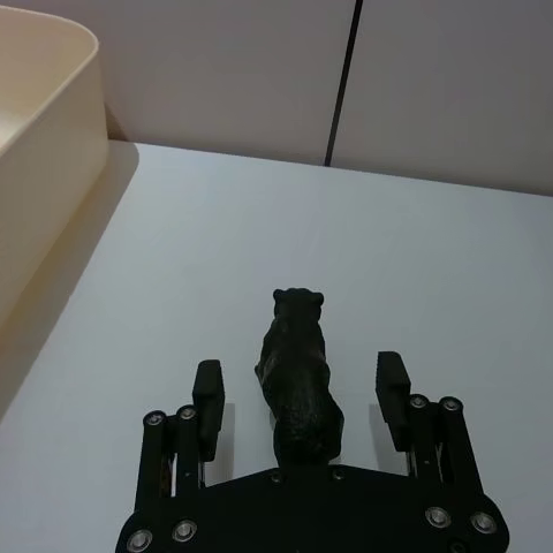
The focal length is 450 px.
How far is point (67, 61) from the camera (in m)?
0.29
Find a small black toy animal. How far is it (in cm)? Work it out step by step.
Location: (294, 375)
Edges: (260, 383), (328, 372)
Size in pixels = sqrt((328 - 260)^2 + (383 - 372)^2) = 69 px
True size: about 2.5 cm
Depth = focal length * true size / size in pixels = 450 * 2.5 / 69 = 16.3 cm
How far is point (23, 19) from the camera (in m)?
0.27
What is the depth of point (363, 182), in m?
0.34
